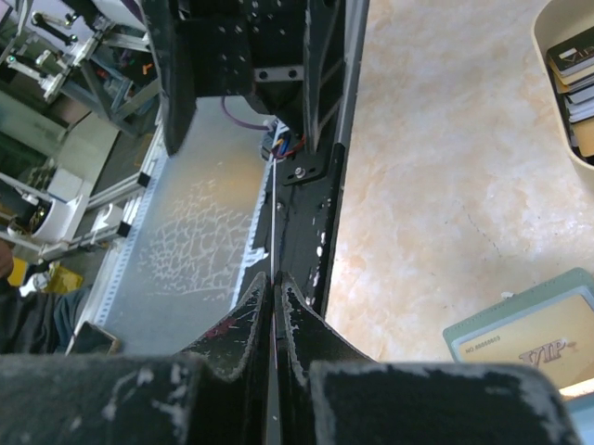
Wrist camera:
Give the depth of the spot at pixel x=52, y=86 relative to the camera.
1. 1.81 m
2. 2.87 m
2. 2.87 m

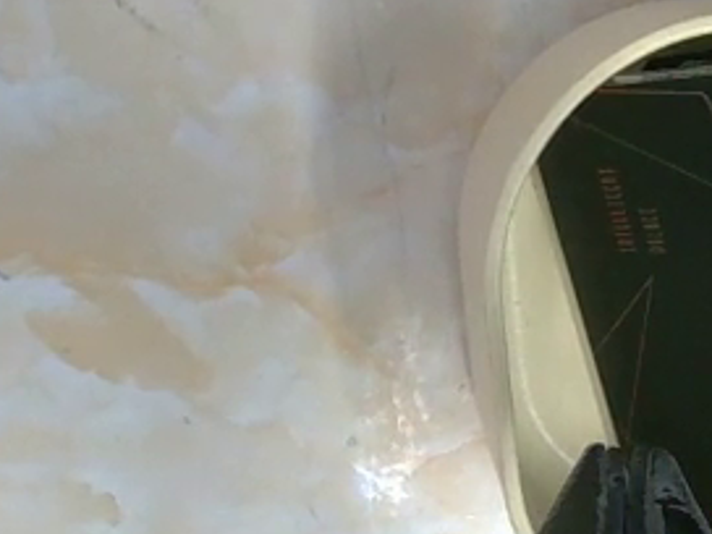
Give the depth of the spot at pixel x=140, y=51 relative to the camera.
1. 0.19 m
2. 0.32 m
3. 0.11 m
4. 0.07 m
1. 0.19 m

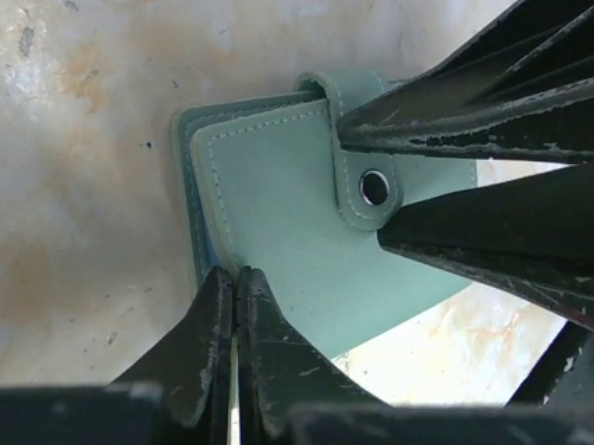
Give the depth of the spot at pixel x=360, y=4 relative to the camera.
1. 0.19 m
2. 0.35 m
1. 0.19 m

